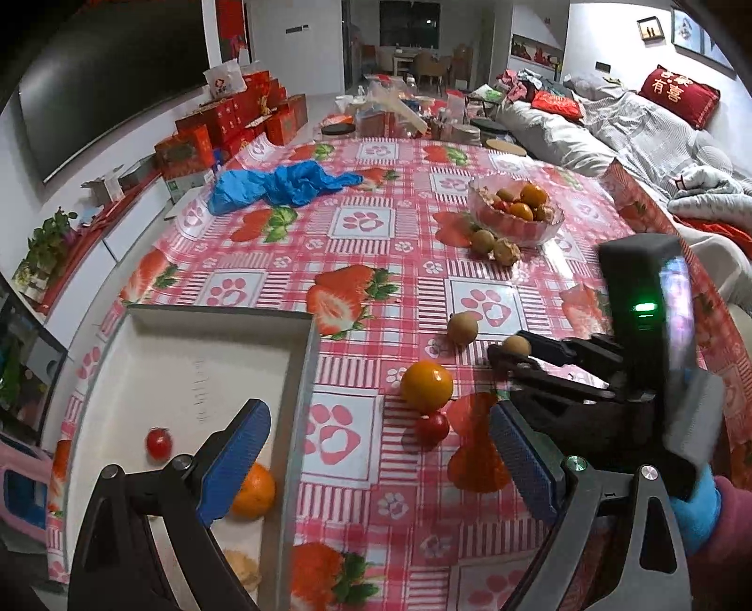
Across the image, toward the cherry tomato at column 158, row 440, which way does the blue cloth at column 291, row 185 need to go? Left or right?
left

Which way across the photo must the blue cloth at column 291, row 185 be dragged so that it reaches the orange at column 426, row 385? Answer right or left.
right

Would a person carrying the orange at column 426, row 385 over to the white tray at column 181, row 370 have to move it toward the right or the left side of the photo?
left

